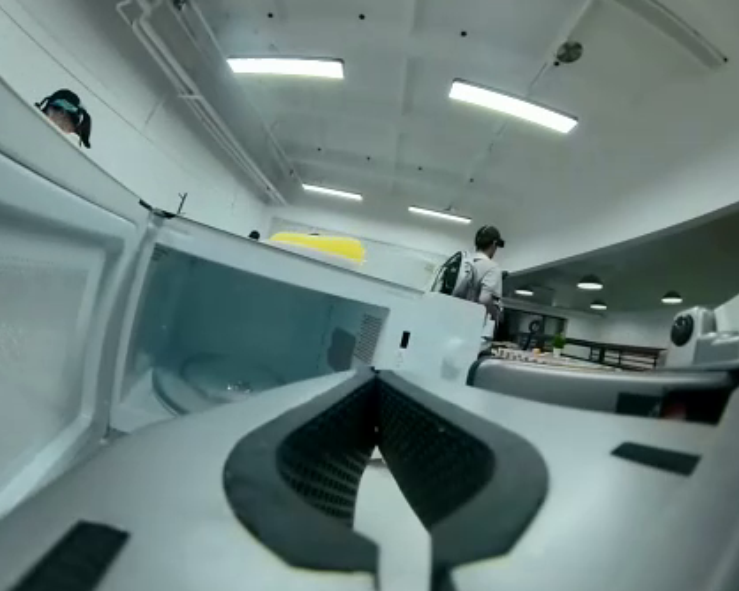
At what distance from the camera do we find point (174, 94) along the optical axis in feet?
7.796

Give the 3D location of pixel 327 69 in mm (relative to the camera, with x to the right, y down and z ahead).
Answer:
(-399, -2011, 1848)

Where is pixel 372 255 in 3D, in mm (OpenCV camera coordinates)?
(49, -750, 5037)

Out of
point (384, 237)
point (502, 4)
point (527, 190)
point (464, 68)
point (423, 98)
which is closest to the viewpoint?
point (502, 4)

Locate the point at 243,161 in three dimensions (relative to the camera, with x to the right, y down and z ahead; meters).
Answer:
(-2.211, -2.204, 3.933)

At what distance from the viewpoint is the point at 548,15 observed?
1204mm

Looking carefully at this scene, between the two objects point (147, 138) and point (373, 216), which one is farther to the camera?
point (373, 216)

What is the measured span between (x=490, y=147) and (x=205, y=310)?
3983mm

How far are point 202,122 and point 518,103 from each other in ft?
13.449

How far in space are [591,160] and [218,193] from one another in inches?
233.06

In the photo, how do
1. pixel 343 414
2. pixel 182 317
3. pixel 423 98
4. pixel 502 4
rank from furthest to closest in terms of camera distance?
pixel 423 98, pixel 502 4, pixel 182 317, pixel 343 414

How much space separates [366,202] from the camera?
524.5 centimetres

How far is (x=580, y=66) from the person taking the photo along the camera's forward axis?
5.016 feet

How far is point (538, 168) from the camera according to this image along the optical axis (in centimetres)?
331.3

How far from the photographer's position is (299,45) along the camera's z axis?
2121mm

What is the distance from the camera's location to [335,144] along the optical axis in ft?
13.058

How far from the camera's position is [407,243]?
5.083m

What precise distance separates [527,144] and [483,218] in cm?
227.0

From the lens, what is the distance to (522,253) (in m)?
4.417

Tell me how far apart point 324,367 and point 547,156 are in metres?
4.157

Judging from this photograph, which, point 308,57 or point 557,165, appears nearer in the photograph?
point 308,57

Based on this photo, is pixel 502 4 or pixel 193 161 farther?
pixel 193 161

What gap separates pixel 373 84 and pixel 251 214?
376.5cm
